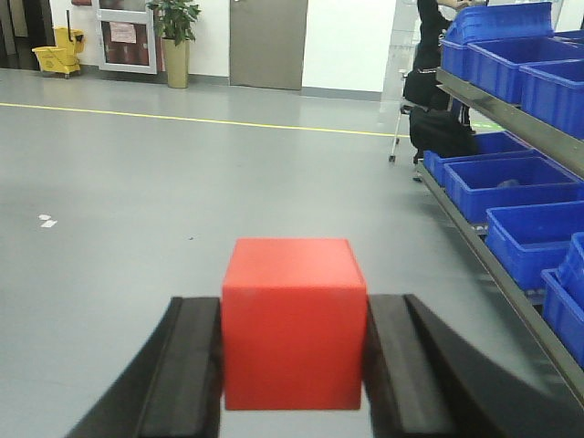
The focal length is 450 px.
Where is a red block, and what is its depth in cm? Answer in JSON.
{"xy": [295, 303], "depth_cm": 10.2}
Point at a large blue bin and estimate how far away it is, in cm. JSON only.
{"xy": [552, 98], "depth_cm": 136.5}
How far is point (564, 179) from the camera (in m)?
1.994
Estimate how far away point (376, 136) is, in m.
3.824
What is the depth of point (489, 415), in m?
0.069
